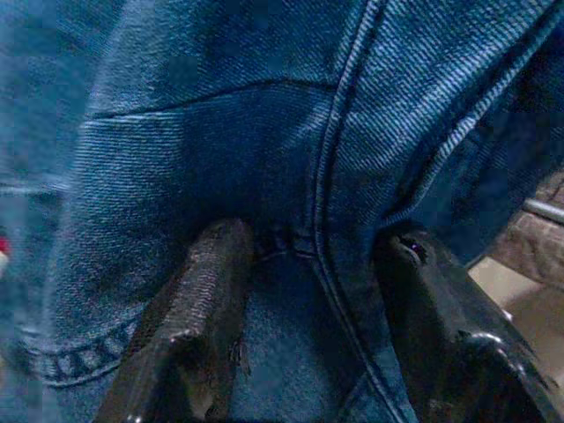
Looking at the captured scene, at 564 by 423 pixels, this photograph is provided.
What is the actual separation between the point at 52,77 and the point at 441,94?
0.092 metres

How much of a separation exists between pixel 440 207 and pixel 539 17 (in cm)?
4.5

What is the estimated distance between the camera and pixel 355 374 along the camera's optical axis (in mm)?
105

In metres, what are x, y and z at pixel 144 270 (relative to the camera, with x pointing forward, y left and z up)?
(0.094, 0.037, -0.015)

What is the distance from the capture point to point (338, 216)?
0.092m

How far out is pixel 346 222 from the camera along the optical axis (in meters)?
0.093

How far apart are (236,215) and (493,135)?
67 mm

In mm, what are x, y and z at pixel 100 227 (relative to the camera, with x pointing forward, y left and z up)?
(87, 45, -4)

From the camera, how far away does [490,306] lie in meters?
0.065

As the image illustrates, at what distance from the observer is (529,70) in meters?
0.071

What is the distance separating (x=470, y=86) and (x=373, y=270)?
5.0cm

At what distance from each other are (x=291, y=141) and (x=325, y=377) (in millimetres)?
70

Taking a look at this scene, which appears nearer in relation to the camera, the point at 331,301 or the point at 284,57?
the point at 284,57

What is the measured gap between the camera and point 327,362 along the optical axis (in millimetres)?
105

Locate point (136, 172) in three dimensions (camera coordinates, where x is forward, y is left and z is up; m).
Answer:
(0.082, 0.034, 0.009)

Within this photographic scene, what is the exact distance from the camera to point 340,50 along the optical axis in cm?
7.4

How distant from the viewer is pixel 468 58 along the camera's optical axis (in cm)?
6.9

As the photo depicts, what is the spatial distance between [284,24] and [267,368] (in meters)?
0.095

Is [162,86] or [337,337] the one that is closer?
[162,86]

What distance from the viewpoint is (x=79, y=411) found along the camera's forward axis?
10.3cm

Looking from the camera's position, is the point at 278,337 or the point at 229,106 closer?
the point at 229,106
